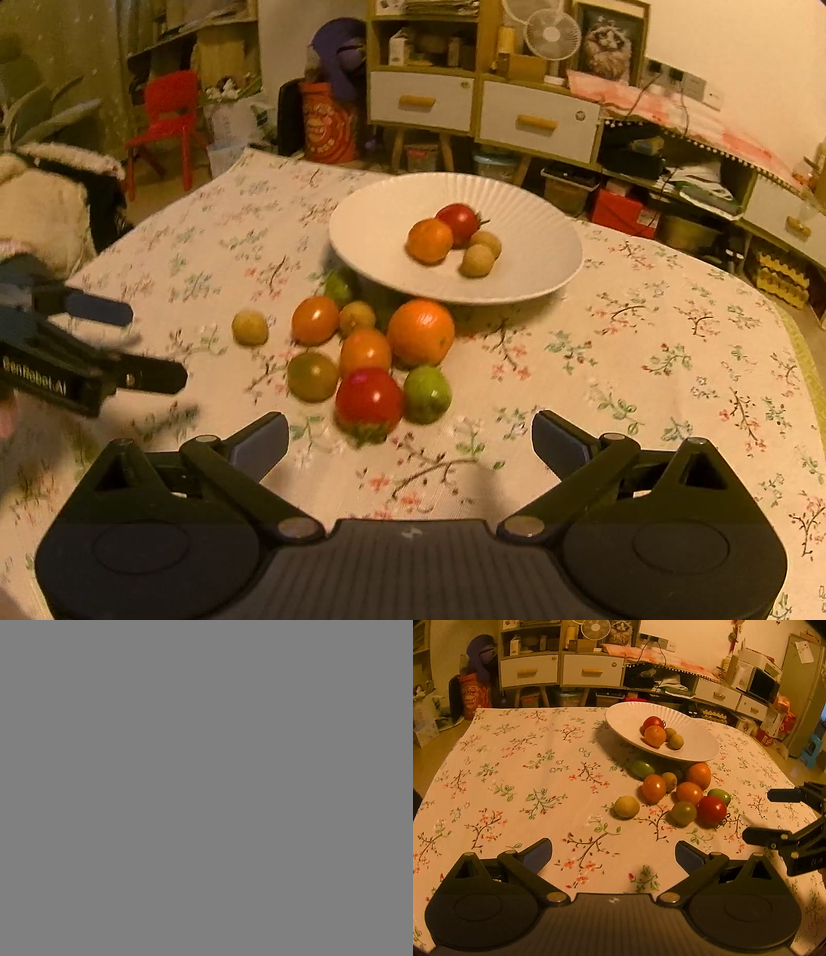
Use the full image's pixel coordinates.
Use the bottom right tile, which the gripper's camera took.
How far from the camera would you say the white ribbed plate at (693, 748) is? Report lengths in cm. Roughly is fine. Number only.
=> 32
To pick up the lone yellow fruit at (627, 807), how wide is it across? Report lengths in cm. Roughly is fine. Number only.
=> 3
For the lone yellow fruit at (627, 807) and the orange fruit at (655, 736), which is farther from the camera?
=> orange fruit
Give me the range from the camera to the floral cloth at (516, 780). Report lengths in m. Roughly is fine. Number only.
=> 0.23
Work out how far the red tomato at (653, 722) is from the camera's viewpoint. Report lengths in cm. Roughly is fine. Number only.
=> 32
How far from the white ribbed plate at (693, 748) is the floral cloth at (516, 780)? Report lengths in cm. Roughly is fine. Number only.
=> 29
